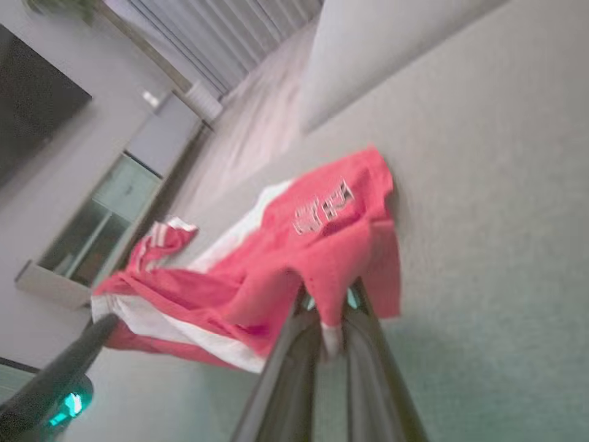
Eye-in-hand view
What is the true 3D distance from the spot at column 11, row 228 to the spot at column 197, row 155 in cm? 152.9 centimetres.
What's the 3D distance the spot at column 423, row 400 to the spot at column 279, row 247 in cm? 17.6 centimetres.
Who's farther from the camera here, the spot at column 279, row 247 or the spot at column 156, row 115? The spot at column 156, row 115.
